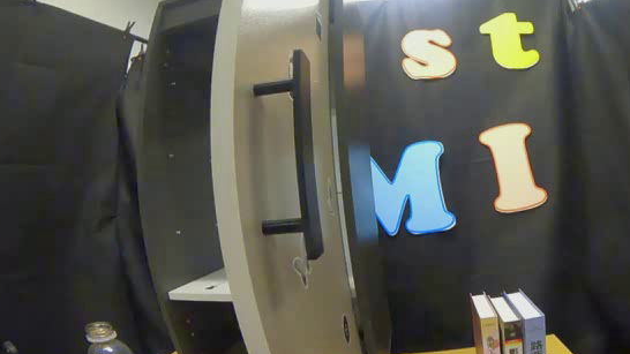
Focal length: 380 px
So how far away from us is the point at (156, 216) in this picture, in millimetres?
roughly 506 millimetres
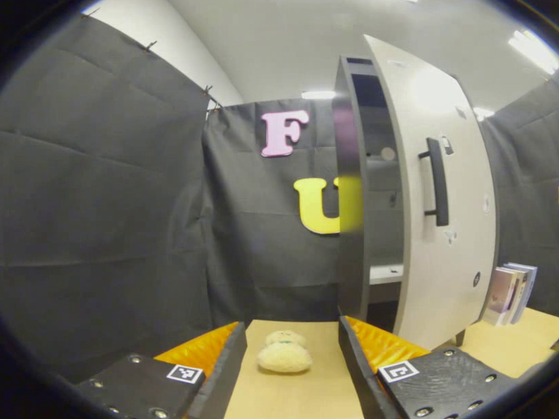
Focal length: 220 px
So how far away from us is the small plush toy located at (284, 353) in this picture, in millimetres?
roughly 468 millimetres
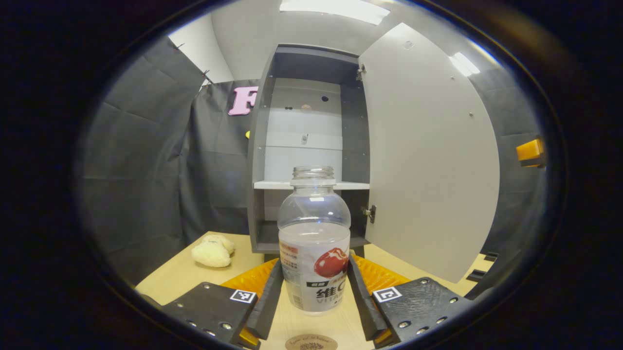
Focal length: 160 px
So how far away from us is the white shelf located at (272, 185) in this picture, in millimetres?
roughly 402 millimetres
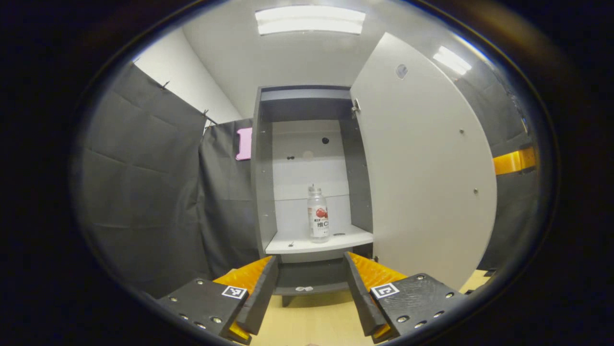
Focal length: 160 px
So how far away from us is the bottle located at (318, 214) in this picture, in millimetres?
roughly 480 millimetres
